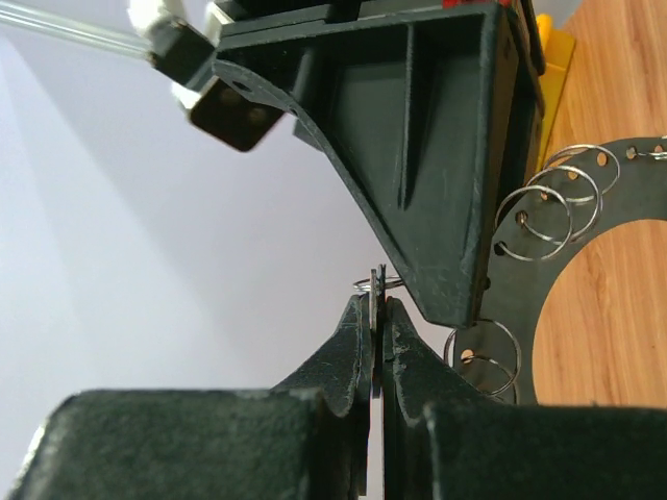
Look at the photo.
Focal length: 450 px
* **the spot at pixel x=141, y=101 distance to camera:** 864 mm
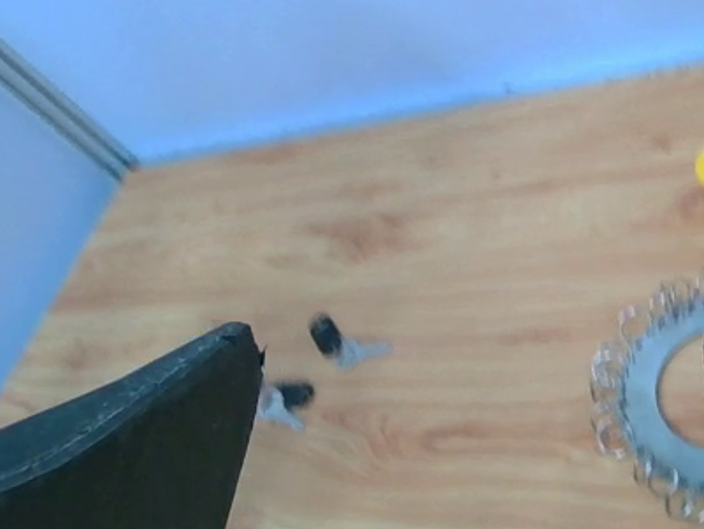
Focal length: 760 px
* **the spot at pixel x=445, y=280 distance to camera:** 621 mm
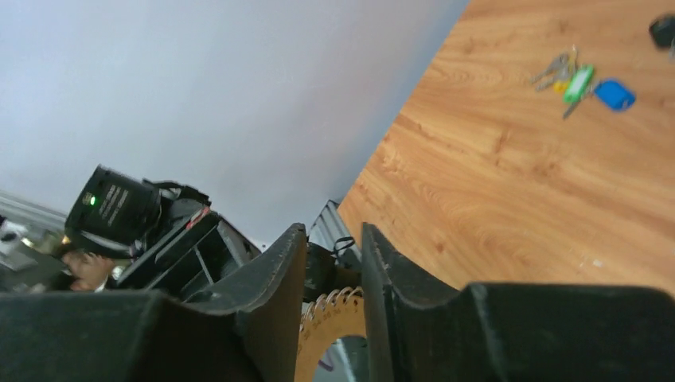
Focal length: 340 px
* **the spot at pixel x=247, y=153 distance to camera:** 764 mm
